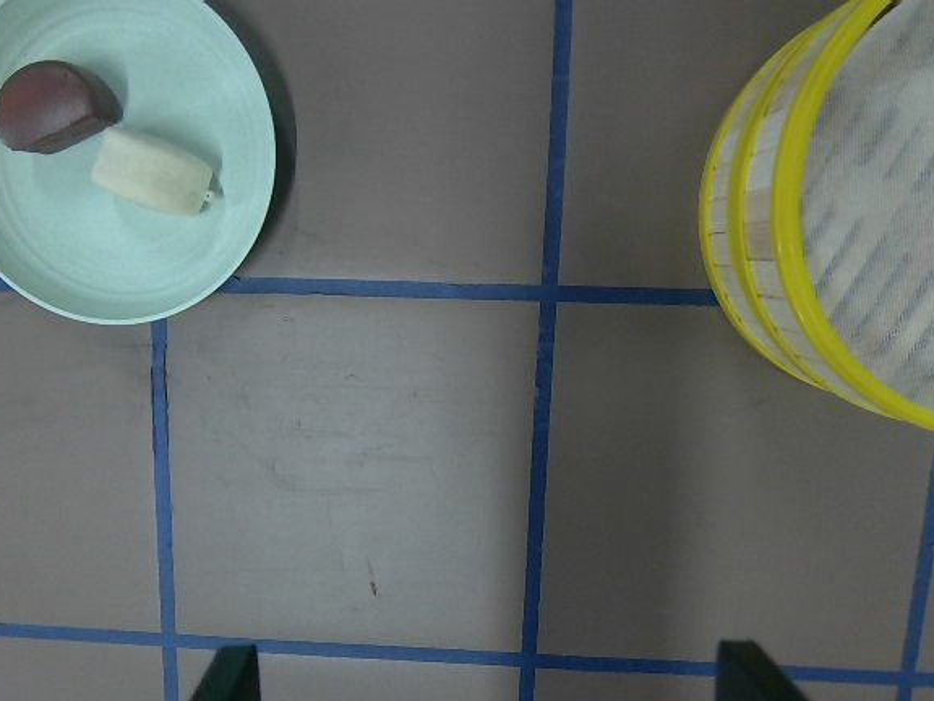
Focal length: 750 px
<question>Would the gripper have to move left or right to meet the pale green plate near [89, 255]?</question>
<answer>Easy: left.</answer>
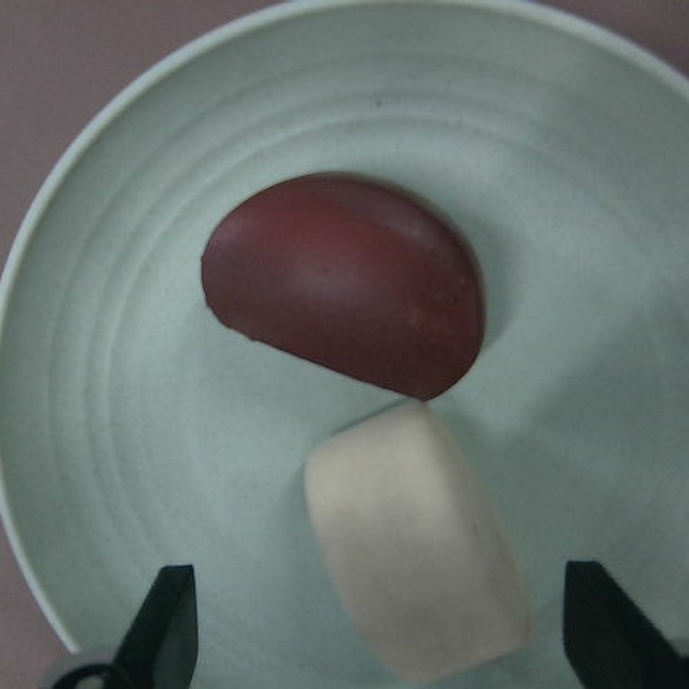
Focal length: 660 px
<question>Would the gripper have to move left or right to meet the pale green plate near [613, 415]?</question>
<answer>Easy: right.</answer>
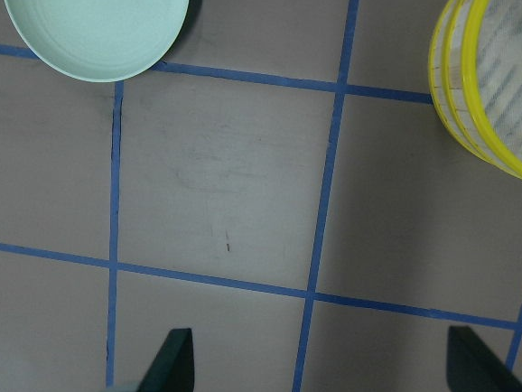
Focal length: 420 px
<question>Would the gripper have to move left or right to meet the pale green plate near [100, 25]?</question>
<answer>Easy: left.</answer>
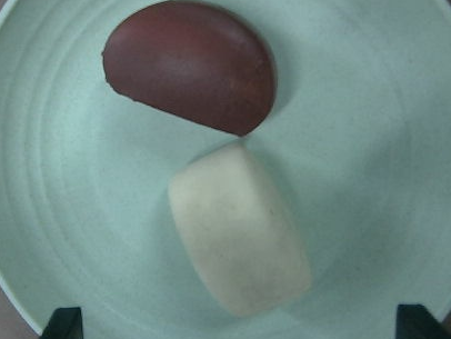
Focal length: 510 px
<question>Would the gripper have to move left or right to meet the pale green plate near [377, 140]?</question>
<answer>Easy: right.</answer>
